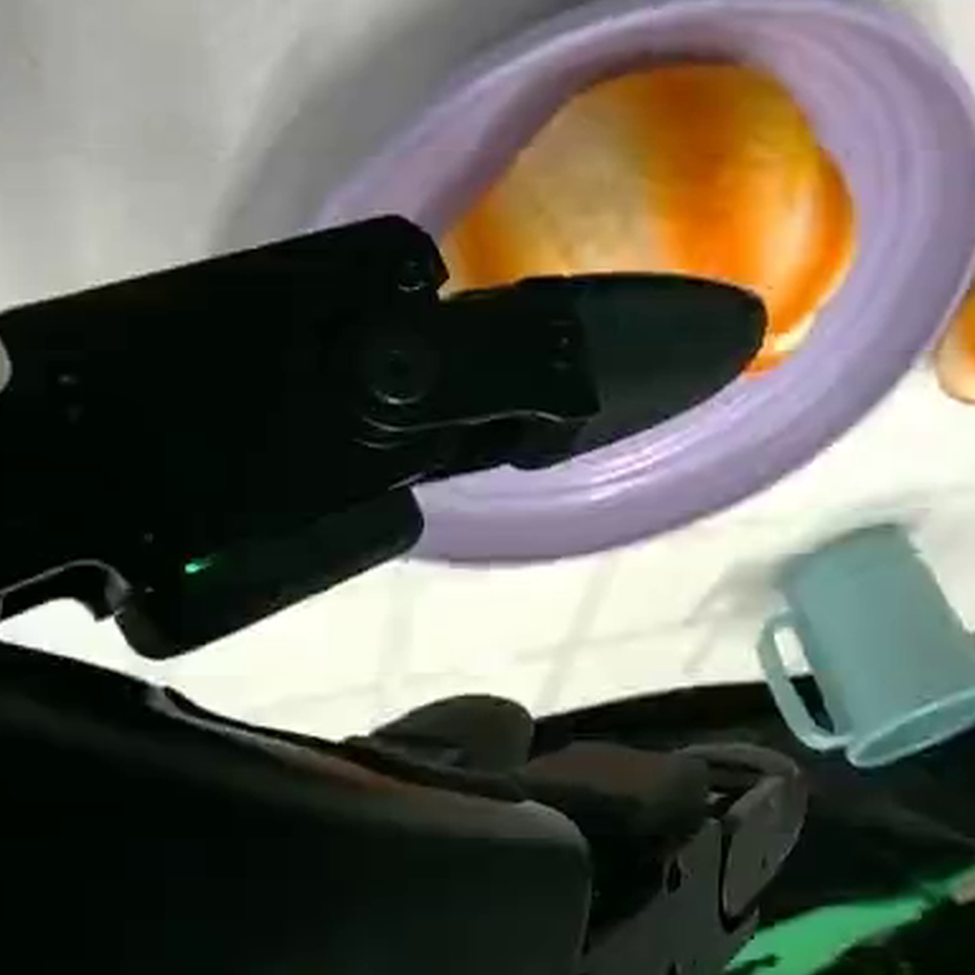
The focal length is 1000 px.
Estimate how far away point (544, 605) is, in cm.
42.6
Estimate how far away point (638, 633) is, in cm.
48.7
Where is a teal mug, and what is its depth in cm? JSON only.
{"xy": [879, 651], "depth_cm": 44.2}
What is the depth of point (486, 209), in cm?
21.1
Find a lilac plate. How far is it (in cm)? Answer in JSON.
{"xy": [917, 267], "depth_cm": 28.2}
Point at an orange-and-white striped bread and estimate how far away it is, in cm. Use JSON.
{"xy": [676, 191], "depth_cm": 19.8}
